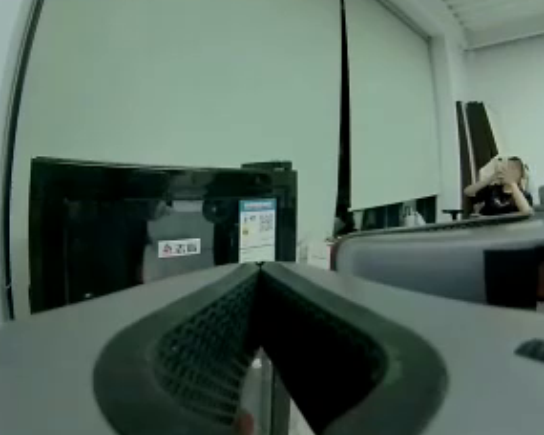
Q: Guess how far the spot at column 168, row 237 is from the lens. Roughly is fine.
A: 0.4 m.
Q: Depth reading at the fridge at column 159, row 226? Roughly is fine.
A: 0.4 m.
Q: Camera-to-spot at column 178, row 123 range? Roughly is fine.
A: 1.1 m.
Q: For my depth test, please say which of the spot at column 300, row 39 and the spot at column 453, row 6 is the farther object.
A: The spot at column 453, row 6.
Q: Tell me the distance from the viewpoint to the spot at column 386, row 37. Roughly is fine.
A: 2.1 m.
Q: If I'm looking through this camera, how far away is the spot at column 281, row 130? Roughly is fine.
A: 1.5 m.
